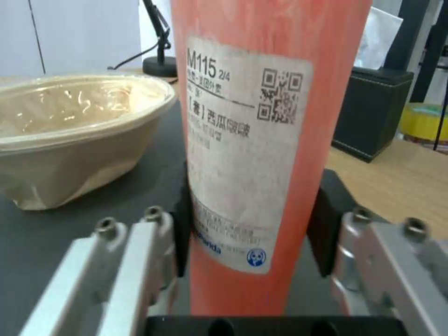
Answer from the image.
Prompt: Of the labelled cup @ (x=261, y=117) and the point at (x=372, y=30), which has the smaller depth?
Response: The labelled cup @ (x=261, y=117).

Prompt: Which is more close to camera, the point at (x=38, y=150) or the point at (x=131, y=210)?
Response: The point at (x=38, y=150).

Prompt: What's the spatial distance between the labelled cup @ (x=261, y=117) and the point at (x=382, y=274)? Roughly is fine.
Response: 51 mm.

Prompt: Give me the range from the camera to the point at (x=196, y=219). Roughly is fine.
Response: 91 mm.

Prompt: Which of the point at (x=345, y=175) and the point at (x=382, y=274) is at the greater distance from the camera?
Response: The point at (x=345, y=175).

